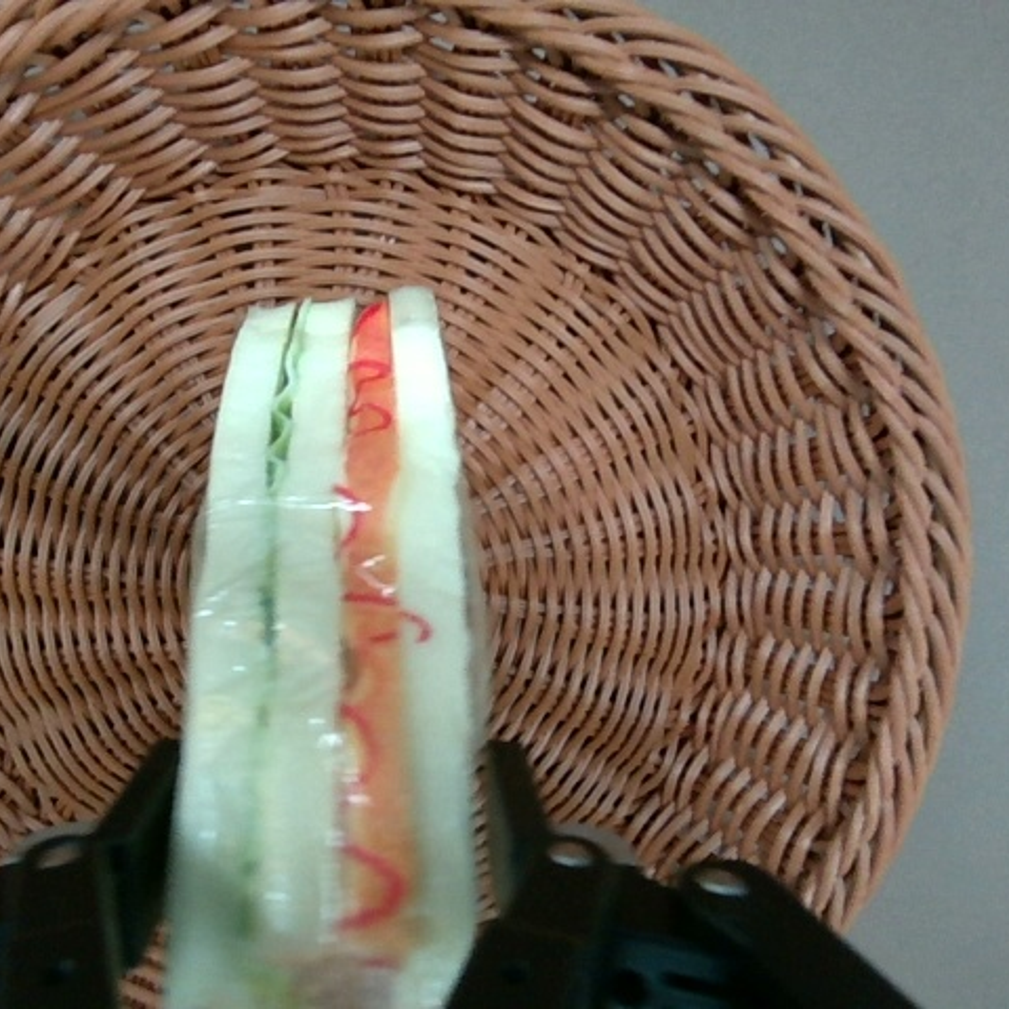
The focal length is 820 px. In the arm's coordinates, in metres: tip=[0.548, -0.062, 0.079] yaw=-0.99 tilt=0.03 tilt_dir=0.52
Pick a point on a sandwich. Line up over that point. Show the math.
Sandwich: at (335, 673)
Going straight down, the gripper lands at: (344, 776)
Offset right in the image ≈ 0.000 m
Offset up in the image ≈ 0.027 m
Image right, in the arm's axes = (cos(yaw), sin(yaw)) = (cos(-0.99), sin(-0.99)) = (0.549, -0.836)
Image up, in the arm's axes = (-sin(yaw), cos(yaw)) = (0.836, 0.549)
Move = offset right × image right + offset up × image up = 0.000 × (0.549, -0.836) + 0.027 × (0.836, 0.549) = (0.023, 0.015) m
New position = tip + move = (0.548, -0.062) + (0.023, 0.015) = (0.571, -0.047) m
Distance to move = √(0.023² + 0.015²) = 0.027 m
Lined up before moving (within 0.02 m)? 0.027 ≥ 0.02, so no
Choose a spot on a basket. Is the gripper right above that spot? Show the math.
Basket: at (738, 484)
Going straight down, the gripper lands at: (344, 776)
Offset right in the image ≈ 0.101 m
Offset up in the image ≈ 0.052 m
Image right, in the arm's axes = (cos(yaw), sin(yaw)) = (cos(-0.99), sin(-0.99)) = (0.549, -0.836)
Image up, in the arm's axes = (-sin(yaw), cos(yaw)) = (0.836, 0.549)
Move = offset right × image right + offset up × image up = 0.101 × (0.549, -0.836) + 0.052 × (0.836, 0.549) = (0.099, -0.056) m
New position = tip + move = (0.548, -0.062) + (0.099, -0.056) = (0.647, -0.118) m
Distance to move = √(0.099² + (-0.056)²) = 0.114 m
Lined up (within 0.02 m)? 0.114 ≥ 0.02, so no
